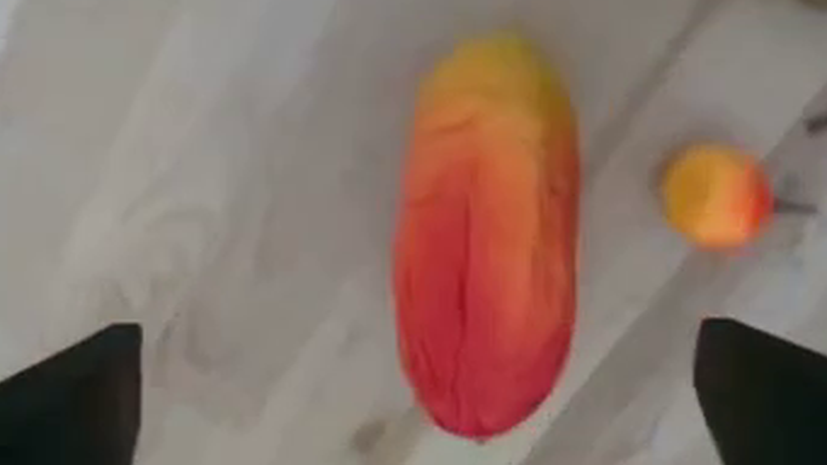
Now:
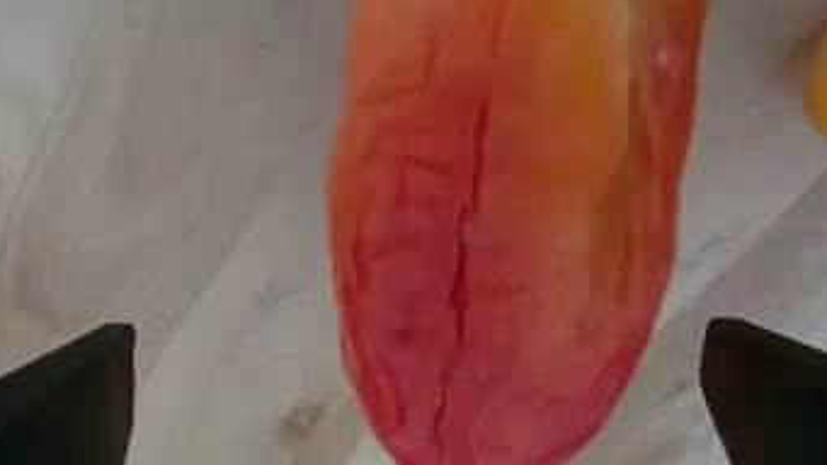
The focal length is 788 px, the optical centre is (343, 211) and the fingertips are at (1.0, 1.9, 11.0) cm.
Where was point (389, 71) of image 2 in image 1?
[423, 191]
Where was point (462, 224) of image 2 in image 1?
[460, 268]
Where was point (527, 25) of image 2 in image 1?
[488, 168]
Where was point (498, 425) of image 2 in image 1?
[487, 385]
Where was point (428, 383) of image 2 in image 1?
[447, 359]
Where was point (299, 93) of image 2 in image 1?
[366, 210]
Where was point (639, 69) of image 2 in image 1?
[543, 184]
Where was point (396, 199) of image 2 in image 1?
[427, 258]
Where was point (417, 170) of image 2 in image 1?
[437, 242]
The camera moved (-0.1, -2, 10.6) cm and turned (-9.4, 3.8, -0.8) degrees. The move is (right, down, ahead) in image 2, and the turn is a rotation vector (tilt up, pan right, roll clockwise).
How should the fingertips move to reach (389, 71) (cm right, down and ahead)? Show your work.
In image 1: (423, 191)
Lens distortion: small, but the parallax is too slight for a reliable depth
Depth ≈ 10.4 cm
Right of the camera = (x - centre x) × depth / focal length = (389 - 343) × 10.4 / 788 = 0.6 cm
Down from the camera = (y - centre y) × depth / focal length = (71 - 211) × 10.4 / 788 = -1.8 cm
Offset = (right, down, depth) - fingertips = (0.6, -1.8, 10.4) - (1.0, 1.9, 11.0) = (-0.4, -3.7, -0.6) cm
Between the fingers? no
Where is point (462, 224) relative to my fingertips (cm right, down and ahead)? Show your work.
In image 1: (460, 268)
Lens distortion: small
Corrected for the turn = (460, 268) rotated by (9.4, -3.8, 0.8) degrees = (407, 140)
Shift in y = 140 - 224 = -84 px
Pixels from centre = 140 - 211 = -71 px
Depth = (focal length × move down - pixels from centre × move ahead) / shift = (788 × (-2) - (-71) × 10.6) / (-84) = (-1576 - (-752.6)) / (-84) = -823.4 / (-84) = 9.8 cm
Right of the camera = (x - centre x) × depth / focal length = (462 - 343) × 9.8 / 788 = 1.5 cm
Down from the camera = (y - centre y) × depth / focal length = (224 - 211) × 9.8 / 788 = 0.2 cm
Offset = (right, down, depth) - fingertips = (1.5, 0.2, 9.8) - (1.0, 1.9, 11.0) = (0.5, -1.7, -1.2) cm
Between the fingers? no
